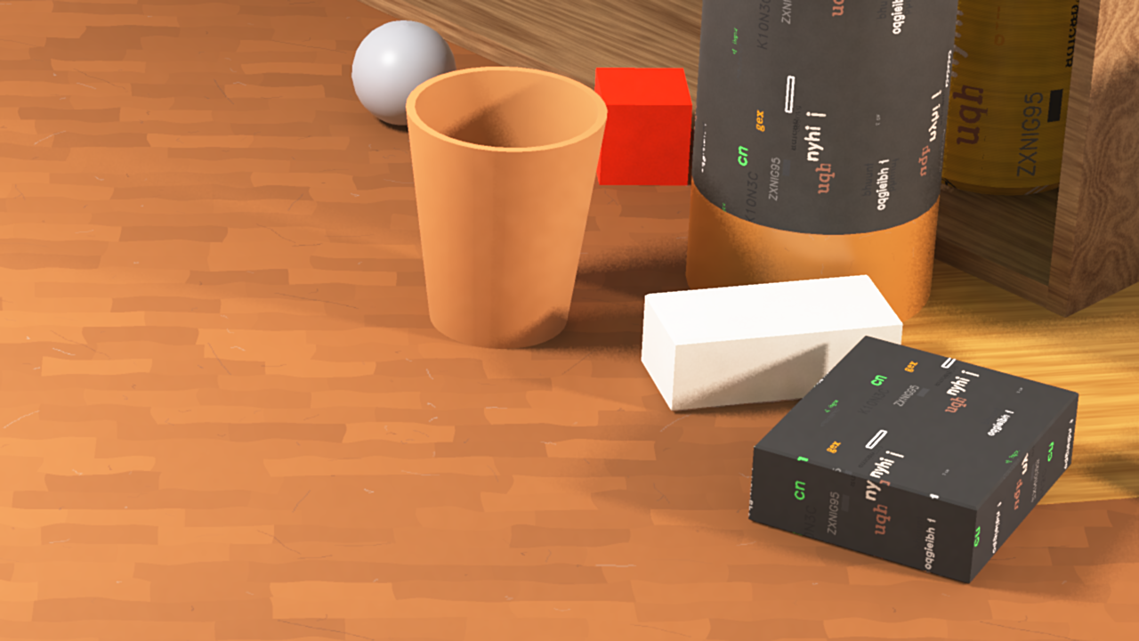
the ball seen at 398,67 camera distance: 1.59 meters.
the block seen at 758,338 camera distance: 1.41 meters.
the box seen at 914,458 camera distance: 1.34 meters.
